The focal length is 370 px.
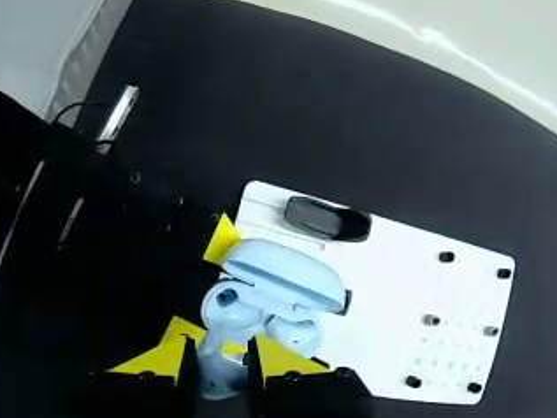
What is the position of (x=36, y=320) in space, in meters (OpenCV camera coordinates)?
(-0.216, 0.103, 0.274)

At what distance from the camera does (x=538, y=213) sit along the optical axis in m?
0.364

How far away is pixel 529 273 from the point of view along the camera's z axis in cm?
35.1

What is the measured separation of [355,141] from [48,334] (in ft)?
1.101

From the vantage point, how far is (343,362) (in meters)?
0.302

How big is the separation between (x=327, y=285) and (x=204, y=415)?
0.754 feet

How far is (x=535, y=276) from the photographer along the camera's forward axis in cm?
35.2

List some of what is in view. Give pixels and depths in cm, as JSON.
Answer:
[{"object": "earbud", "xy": [218, 318], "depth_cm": 13.5}, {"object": "case", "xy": [283, 274], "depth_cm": 13.0}]

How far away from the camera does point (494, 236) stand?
1.147 ft

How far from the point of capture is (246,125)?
0.329 meters

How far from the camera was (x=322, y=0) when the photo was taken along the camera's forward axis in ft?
4.166

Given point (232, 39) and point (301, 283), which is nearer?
point (301, 283)

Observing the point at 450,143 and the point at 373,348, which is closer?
the point at 373,348

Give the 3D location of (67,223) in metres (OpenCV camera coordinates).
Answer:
(-0.088, 0.006, 0.138)

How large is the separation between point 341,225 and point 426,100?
0.584 feet

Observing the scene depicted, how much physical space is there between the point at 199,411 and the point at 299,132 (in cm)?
26.6

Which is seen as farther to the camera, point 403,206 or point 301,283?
point 403,206

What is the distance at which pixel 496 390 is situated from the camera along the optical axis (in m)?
0.326
